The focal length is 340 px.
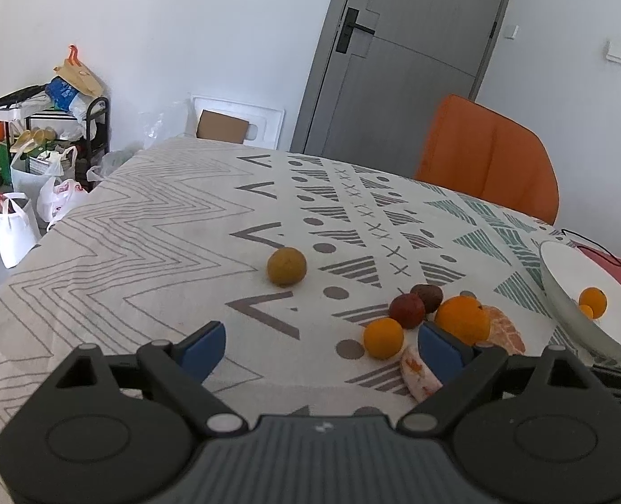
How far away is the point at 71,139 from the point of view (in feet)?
4.033

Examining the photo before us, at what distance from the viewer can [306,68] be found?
4.624 feet

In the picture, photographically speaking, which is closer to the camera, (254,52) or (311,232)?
(311,232)

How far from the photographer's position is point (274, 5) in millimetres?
1215

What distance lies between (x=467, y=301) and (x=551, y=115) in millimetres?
1291

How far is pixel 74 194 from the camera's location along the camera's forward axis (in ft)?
3.495

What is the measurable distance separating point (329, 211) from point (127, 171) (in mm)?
218

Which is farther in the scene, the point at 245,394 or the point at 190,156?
the point at 190,156

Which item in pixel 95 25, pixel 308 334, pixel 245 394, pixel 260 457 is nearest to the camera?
pixel 260 457

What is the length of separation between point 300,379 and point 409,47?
1.669 metres

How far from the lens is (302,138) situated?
5.239ft

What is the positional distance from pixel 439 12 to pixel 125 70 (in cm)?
157.3

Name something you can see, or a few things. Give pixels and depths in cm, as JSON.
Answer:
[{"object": "grey door", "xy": [407, 60], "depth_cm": 140.0}, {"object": "round brown fruit", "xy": [287, 266], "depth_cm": 21.9}, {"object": "orange chair", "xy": [488, 158], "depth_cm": 74.6}, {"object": "rack", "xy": [53, 136], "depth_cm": 119.7}, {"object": "patterned cloth", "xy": [170, 234], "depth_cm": 23.9}]

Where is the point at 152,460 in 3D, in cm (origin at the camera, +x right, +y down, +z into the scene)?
(-2.9, 3.7, 4.6)

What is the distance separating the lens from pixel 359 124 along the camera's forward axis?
1.577m

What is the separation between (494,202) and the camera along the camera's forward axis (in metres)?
0.779

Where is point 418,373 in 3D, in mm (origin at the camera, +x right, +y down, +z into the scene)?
(60, 68, 171)

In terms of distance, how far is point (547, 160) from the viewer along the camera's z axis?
72.7cm
